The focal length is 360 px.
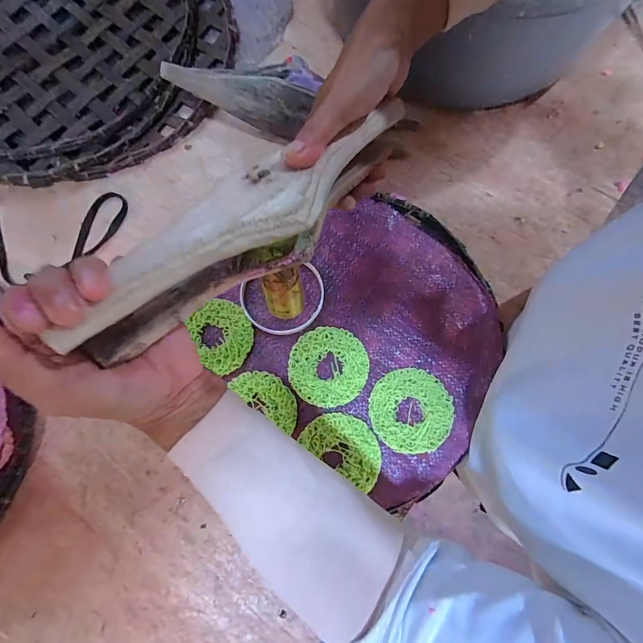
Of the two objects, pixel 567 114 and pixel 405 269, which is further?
pixel 567 114

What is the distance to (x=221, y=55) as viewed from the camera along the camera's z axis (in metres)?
0.467

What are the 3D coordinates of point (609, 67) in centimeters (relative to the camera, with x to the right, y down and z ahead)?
(36.6, -32.2, 45.6)

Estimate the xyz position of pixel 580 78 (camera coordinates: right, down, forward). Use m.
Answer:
(0.328, -0.307, 0.455)

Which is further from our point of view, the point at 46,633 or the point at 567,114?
the point at 567,114

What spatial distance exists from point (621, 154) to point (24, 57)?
755 millimetres

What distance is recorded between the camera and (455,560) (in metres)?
0.220

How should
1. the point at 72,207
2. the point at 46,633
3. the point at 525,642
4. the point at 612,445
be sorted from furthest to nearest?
the point at 72,207
the point at 46,633
the point at 612,445
the point at 525,642

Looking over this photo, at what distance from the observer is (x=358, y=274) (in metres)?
0.399

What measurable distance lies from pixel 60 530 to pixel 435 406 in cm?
38.8

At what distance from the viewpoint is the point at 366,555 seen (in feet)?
0.753

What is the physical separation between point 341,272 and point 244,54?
0.332m

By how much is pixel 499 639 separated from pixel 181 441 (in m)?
0.196

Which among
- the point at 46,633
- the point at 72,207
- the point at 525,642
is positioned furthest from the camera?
the point at 72,207

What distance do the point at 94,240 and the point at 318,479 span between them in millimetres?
371

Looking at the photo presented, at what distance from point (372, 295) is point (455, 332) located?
0.312ft

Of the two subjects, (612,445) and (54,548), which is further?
(54,548)

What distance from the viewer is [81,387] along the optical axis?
19.1cm

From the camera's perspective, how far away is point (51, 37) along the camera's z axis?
47.1 cm

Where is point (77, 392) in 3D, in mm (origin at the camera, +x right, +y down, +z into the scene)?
(-129, 37, 190)

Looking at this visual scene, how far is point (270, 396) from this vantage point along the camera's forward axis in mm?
361

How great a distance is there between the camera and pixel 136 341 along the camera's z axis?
8.37 inches

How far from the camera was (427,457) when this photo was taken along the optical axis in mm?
345
